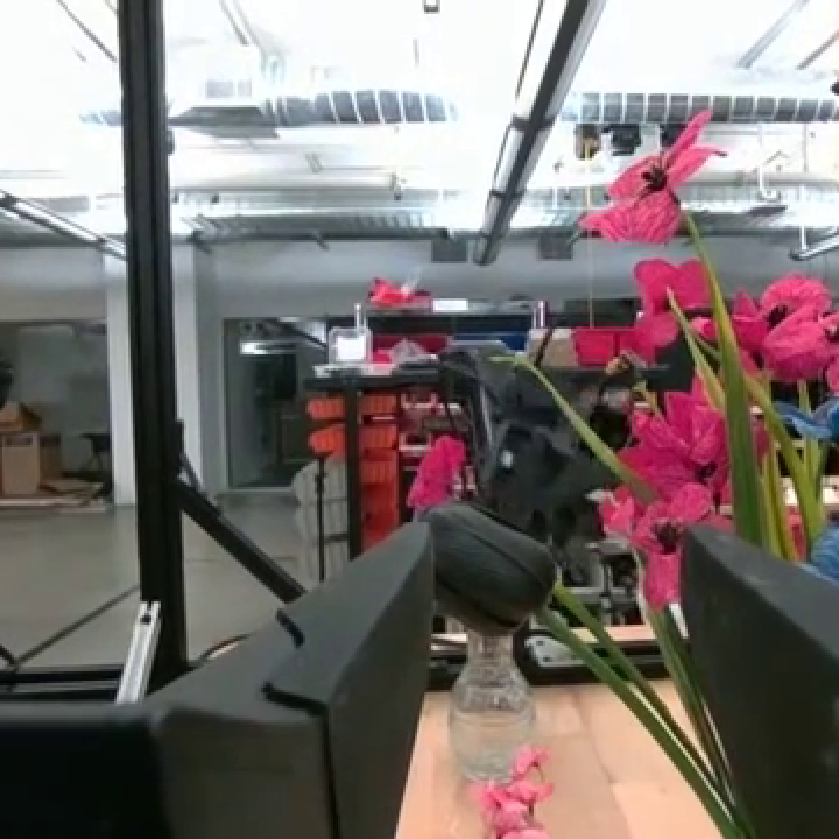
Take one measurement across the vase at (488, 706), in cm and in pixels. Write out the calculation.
Physical span ≈ 6.8 cm
Edge pixels: (450, 703), (533, 710)
Span in the image = √((533 - 450)² + (710 - 703)²) = 83 px
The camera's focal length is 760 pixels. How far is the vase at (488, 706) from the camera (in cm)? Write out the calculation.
Depth = focal length · physical span / span in the image = 760 · 6.8 / 83 = 62.3 cm
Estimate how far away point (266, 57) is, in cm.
357.8
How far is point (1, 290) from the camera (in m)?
5.260
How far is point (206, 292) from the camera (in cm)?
523.7
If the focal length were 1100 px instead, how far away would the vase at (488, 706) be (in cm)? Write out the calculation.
Depth = focal length · physical span / span in the image = 1100 · 6.8 / 83 = 90.1 cm
